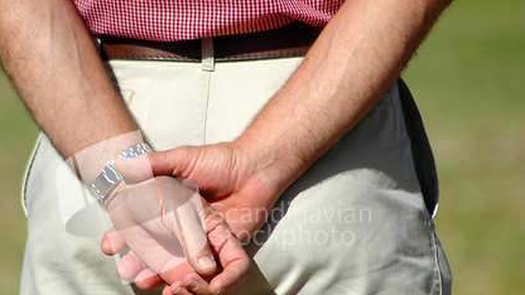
I'd like to know the distance between the wristwatch at (112,174) and the leather belt at (222,47). Round it.
about 15 cm
What's the distance from my viewpoint to the leather belt at (222,47)? Round it.
about 75 cm
What is the depth value of the wristwatch at (112,174)? Round it.
about 72 cm
